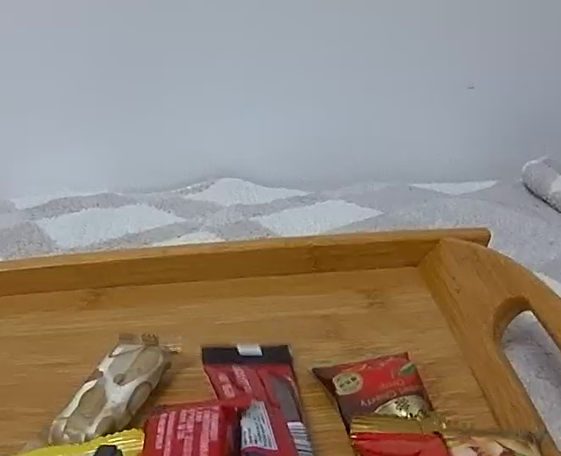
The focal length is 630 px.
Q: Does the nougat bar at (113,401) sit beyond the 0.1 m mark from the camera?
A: Yep
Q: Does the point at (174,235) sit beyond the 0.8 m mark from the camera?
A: Nope
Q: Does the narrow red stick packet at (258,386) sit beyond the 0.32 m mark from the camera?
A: Nope
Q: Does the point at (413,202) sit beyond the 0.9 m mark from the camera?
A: Nope
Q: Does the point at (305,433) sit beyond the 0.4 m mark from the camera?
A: Nope
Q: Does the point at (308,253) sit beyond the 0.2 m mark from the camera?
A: Yep
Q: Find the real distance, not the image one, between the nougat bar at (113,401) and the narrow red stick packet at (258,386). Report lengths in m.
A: 0.053 m
